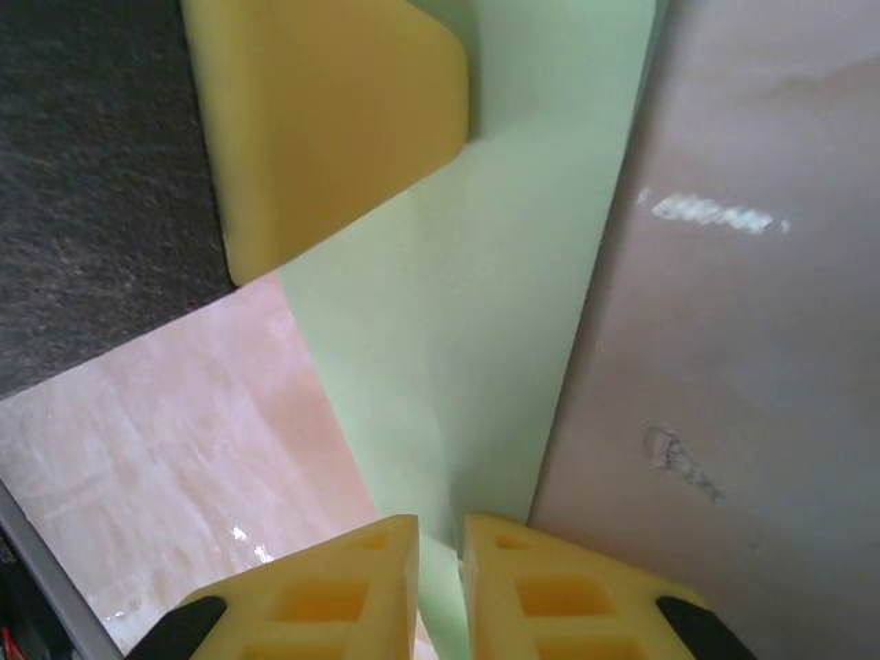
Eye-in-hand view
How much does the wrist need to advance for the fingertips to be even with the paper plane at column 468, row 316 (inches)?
About 0.4 in
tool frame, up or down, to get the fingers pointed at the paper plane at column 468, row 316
Up
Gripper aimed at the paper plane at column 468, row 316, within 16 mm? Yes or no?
No
